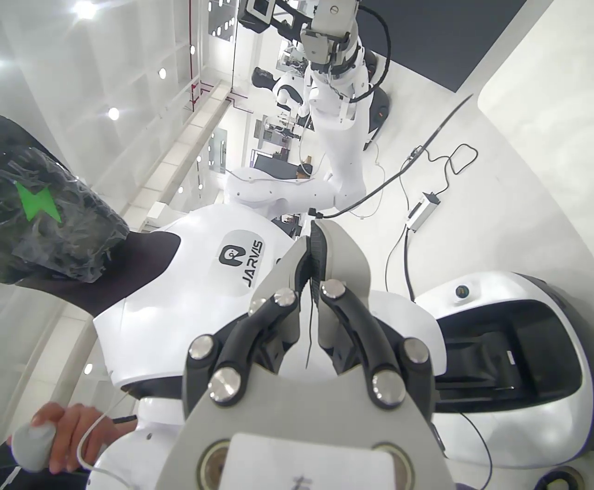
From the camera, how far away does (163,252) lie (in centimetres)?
29.6

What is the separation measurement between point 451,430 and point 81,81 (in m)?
4.947

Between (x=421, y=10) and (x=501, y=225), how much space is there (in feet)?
4.357

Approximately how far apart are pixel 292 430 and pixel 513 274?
96.3 cm

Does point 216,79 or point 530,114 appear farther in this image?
point 216,79

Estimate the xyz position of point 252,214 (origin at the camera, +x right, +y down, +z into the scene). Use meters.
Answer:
(-0.092, -0.033, 0.384)

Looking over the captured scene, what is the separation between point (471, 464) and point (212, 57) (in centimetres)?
782.6

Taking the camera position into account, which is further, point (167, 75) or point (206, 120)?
point (206, 120)

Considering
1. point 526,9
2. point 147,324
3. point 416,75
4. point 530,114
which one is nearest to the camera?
point 147,324

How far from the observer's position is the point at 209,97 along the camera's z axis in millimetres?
5776

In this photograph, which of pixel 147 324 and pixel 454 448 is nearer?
pixel 147 324

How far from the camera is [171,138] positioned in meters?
5.091

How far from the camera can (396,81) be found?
8.268 ft

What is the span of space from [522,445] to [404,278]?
1084 millimetres

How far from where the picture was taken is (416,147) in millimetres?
1880

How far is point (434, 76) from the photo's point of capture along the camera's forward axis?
154.3 cm

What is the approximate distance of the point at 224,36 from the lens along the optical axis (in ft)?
17.133

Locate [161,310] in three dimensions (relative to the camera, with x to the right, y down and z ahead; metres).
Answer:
(-0.175, 0.093, 0.257)

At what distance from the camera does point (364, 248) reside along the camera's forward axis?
2138 mm

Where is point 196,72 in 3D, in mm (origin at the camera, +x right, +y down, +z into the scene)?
(-2820, -4109, 5417)

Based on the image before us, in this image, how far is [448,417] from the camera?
716 millimetres

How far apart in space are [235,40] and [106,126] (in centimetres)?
376.3

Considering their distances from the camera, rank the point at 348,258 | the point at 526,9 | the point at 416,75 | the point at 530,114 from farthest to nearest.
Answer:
1. the point at 416,75
2. the point at 526,9
3. the point at 530,114
4. the point at 348,258
